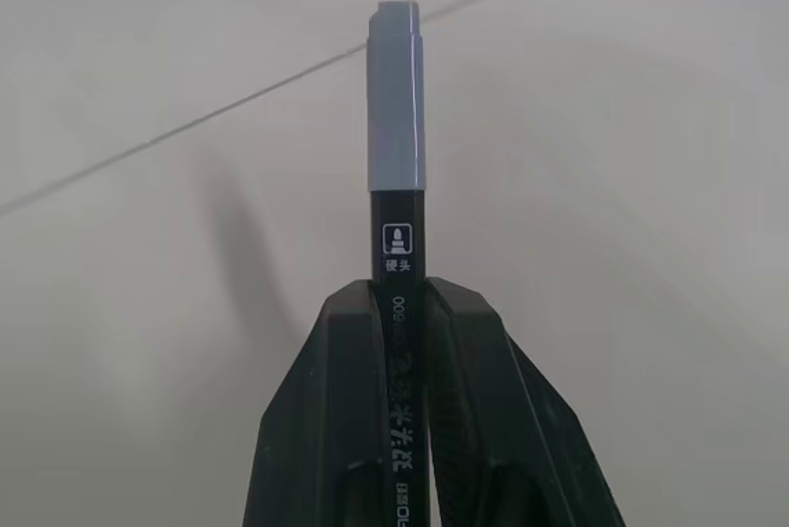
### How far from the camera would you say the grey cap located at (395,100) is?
Its depth is about 9 centimeters.

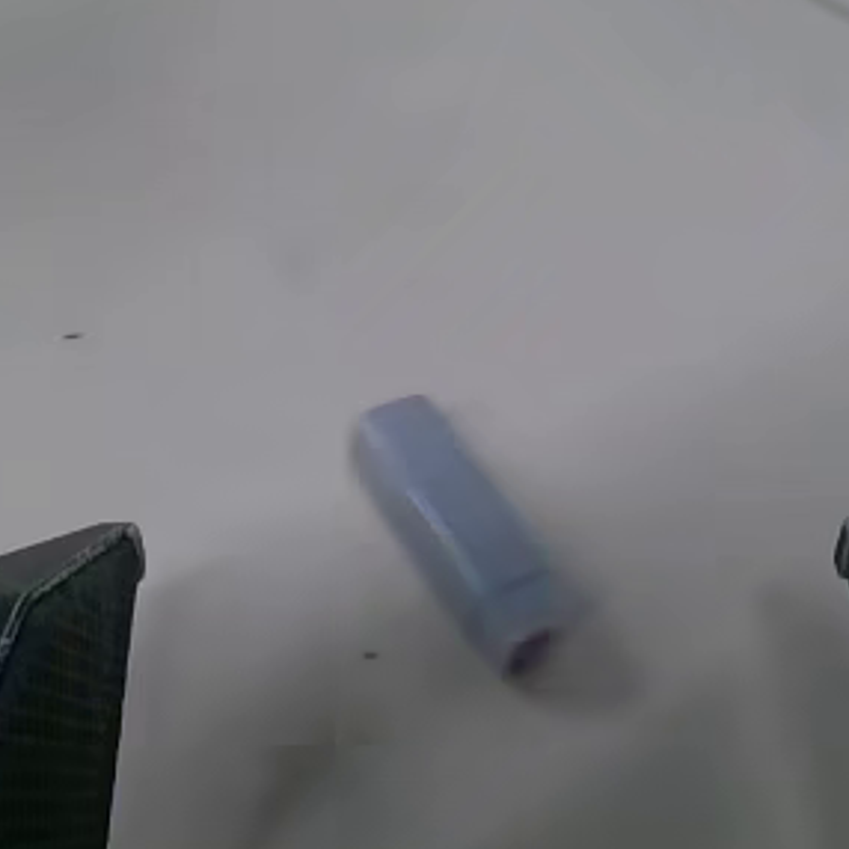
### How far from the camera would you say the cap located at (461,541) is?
Its depth is about 12 centimeters.

